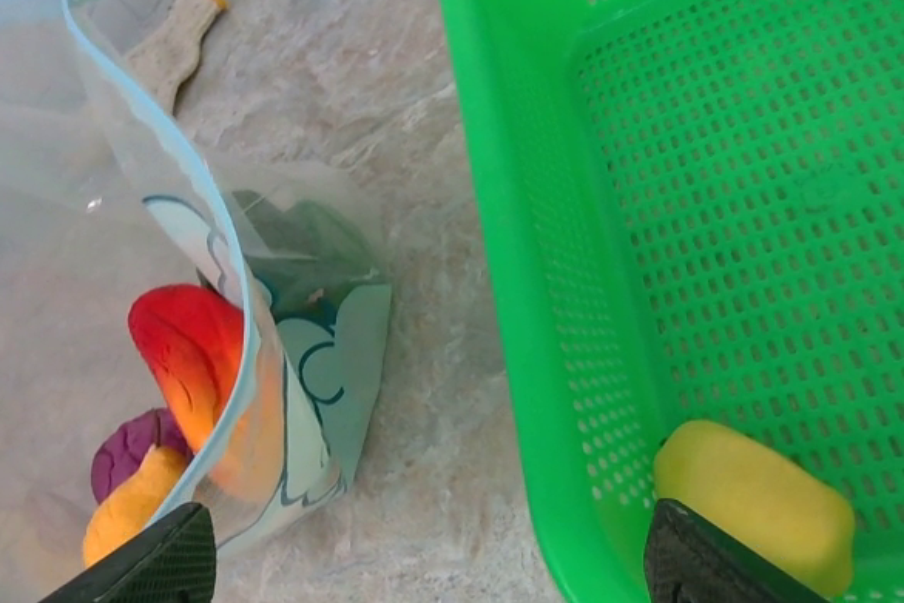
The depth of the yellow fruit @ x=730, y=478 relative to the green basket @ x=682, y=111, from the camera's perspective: closer.
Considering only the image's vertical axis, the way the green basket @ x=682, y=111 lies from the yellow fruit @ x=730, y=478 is up.
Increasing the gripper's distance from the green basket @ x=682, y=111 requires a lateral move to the left.
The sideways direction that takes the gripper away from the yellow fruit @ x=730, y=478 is left.
